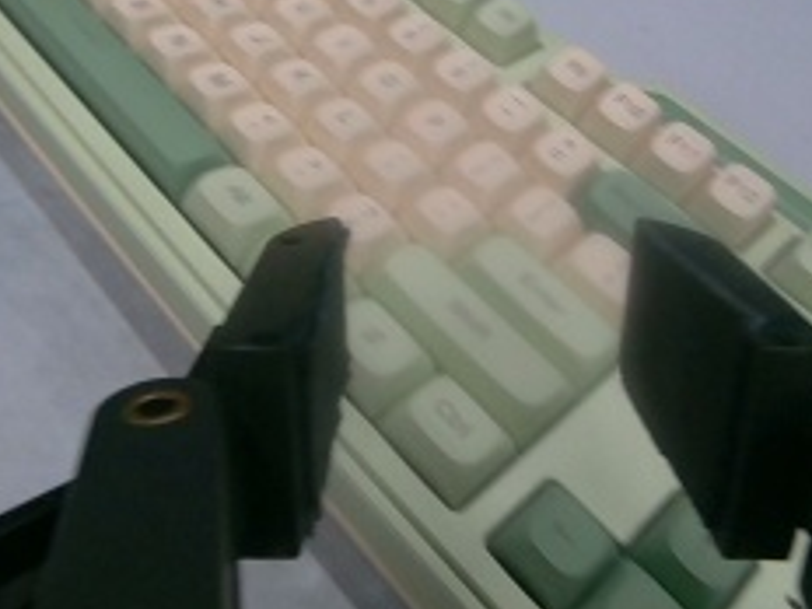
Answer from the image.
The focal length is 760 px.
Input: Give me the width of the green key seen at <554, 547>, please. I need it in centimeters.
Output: about 1.7 cm
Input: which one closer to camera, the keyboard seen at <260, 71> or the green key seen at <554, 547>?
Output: the green key
